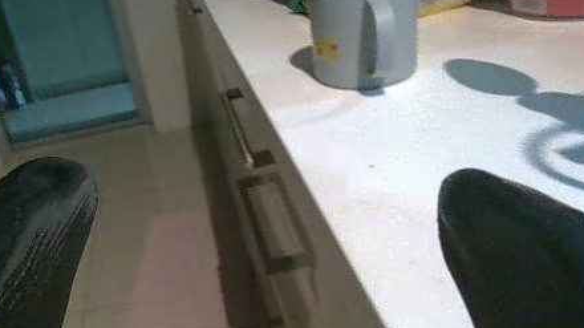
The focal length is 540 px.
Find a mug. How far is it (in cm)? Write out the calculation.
Pixel: (364, 23)
Opposite edges: (311, 31), (416, 17)
Apparent span = √((416 - 311)² + (31 - 17)²) = 106 px
Real span ≈ 7.4 cm
Depth = focal length × real span / apparent span = 540 × 7.4 / 106 = 37.7 cm
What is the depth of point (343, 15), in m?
0.375
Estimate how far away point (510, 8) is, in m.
0.505
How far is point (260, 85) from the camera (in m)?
0.444
